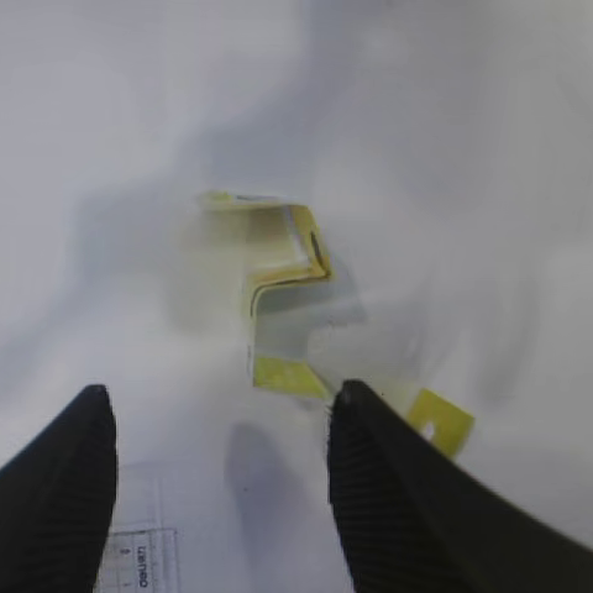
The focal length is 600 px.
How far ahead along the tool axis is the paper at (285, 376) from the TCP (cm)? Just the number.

6.0

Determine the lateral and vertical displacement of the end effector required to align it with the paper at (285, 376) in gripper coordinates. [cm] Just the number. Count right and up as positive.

(2.2, -3.5)

